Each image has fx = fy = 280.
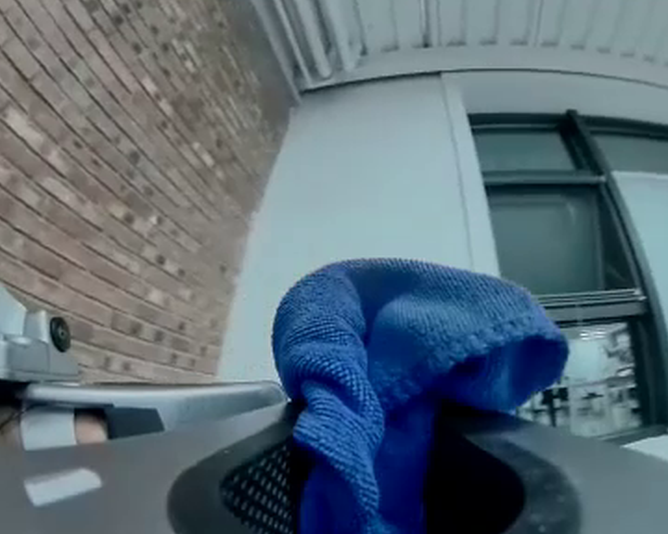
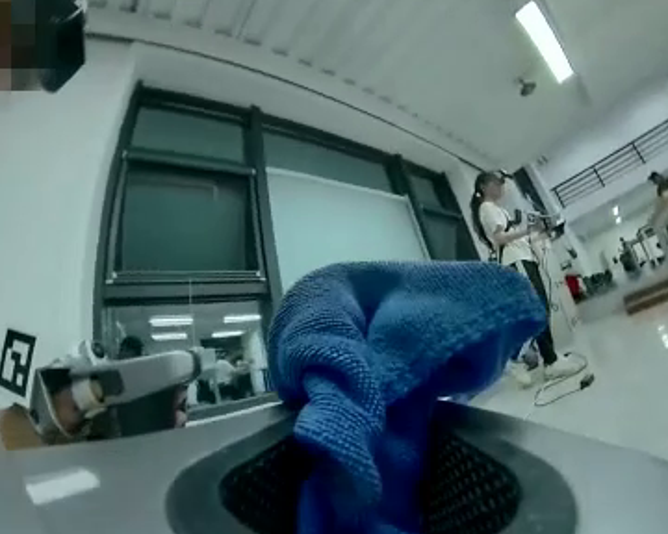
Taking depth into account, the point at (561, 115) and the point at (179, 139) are 4.32 m apart.
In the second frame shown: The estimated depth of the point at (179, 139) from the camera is 1.79 m.
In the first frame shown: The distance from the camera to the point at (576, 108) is 1.41 m.
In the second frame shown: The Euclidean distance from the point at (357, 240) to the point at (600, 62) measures 3.44 m.
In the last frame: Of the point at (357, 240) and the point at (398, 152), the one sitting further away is the point at (398, 152).
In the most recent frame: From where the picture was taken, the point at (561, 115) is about 2.71 m away.
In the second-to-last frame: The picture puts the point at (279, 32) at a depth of 1.44 m.
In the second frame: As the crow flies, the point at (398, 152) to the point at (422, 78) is 0.83 m.
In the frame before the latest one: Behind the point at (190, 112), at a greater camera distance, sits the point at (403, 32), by 0.56 m.
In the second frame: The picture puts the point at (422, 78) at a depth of 2.26 m.
